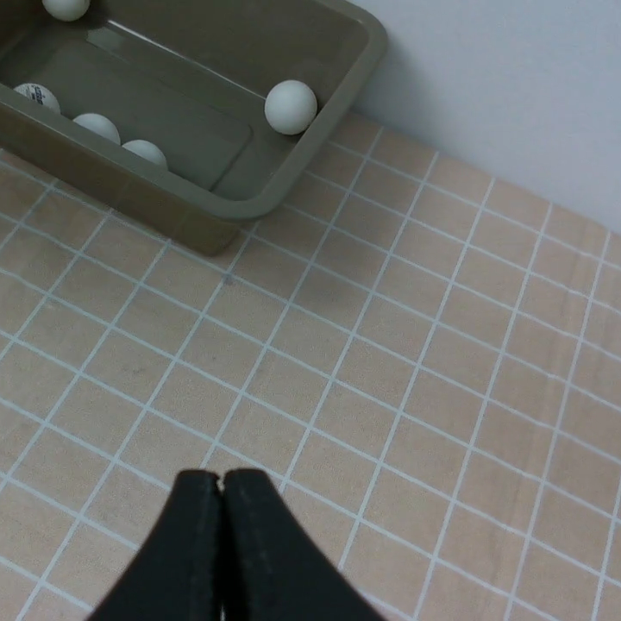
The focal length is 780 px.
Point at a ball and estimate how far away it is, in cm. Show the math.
Position in the image: (291, 97)
Edges: (271, 126), (309, 88)
Span in the image = √((309 - 271)² + (126 - 88)²) = 54 px
Real span ≈ 3.9 cm
Depth = focal length × real span / span in the image = 780 × 3.9 / 54 = 56.3 cm
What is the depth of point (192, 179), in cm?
57.6
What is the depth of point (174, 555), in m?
0.089
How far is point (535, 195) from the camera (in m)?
0.615
